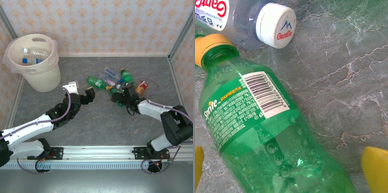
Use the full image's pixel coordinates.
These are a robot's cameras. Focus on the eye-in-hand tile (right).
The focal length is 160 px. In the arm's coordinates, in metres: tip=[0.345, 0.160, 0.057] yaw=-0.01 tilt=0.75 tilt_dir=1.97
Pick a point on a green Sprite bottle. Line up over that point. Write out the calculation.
Green Sprite bottle: pixel (261, 132)
Where the gripper would land: (283, 154)
Offset right in the image ≈ -0.005 m
Offset up in the image ≈ 0.012 m
Image right, in the arm's axes = (cos(yaw), sin(yaw)) = (cos(-0.01), sin(-0.01)) = (1.000, -0.010)
Image up, in the arm's axes = (-sin(yaw), cos(yaw)) = (0.010, 1.000)
Move = offset right × image right + offset up × image up = -0.005 × (1.000, -0.010) + 0.012 × (0.010, 1.000) = (-0.005, 0.012) m
Goal = tip + move = (0.345, 0.160) + (-0.005, 0.012) = (0.340, 0.172) m
Length of the move = √((-0.005)² + 0.012²) = 0.013 m
Lined up already (within 0.02 m)? 0.013 < 0.02, so yes
